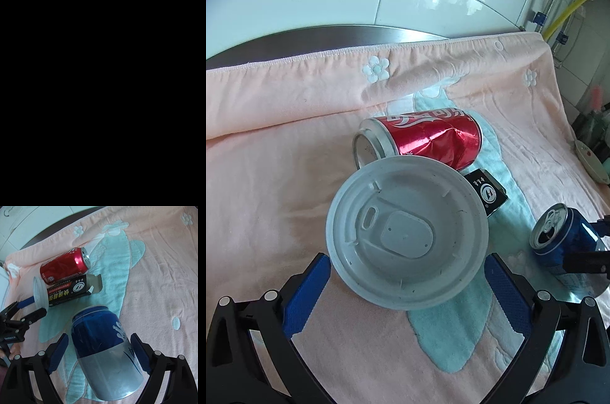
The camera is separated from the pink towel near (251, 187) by 13.2 cm.
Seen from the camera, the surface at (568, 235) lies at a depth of 11.6 cm.
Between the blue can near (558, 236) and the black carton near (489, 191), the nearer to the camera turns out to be the blue can.
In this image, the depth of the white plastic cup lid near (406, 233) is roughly 11.8 cm.
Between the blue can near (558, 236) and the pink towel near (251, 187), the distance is 27.5 cm.
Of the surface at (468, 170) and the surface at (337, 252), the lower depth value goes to the surface at (337, 252).
